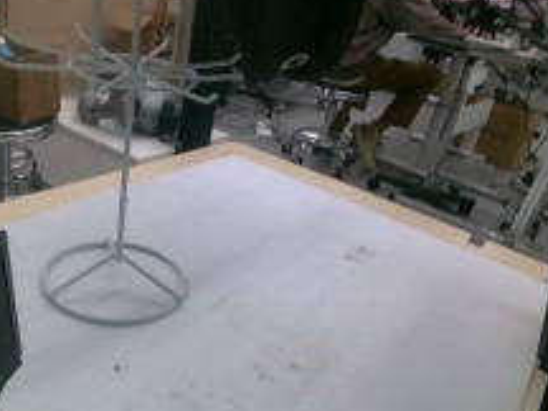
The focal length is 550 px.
measured depth of the stand at pixel (112, 285): 51 centimeters
camera depth of pixel (11, 128): 146 centimeters
distance camera to pixel (120, 272): 53 centimeters
